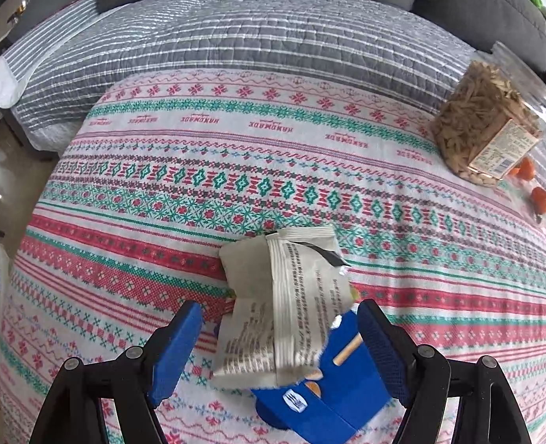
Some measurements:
how far between the point at (x=284, y=53) and the point at (x=122, y=132)
Answer in mm.
208
the depth at the point at (x=82, y=144), in mm?
208
Calculate the distance from the point at (x=82, y=144) to the point at (x=332, y=256). Answer in mm.
288
Need depth of the point at (x=122, y=132) from the camera. Answer in mm.
211
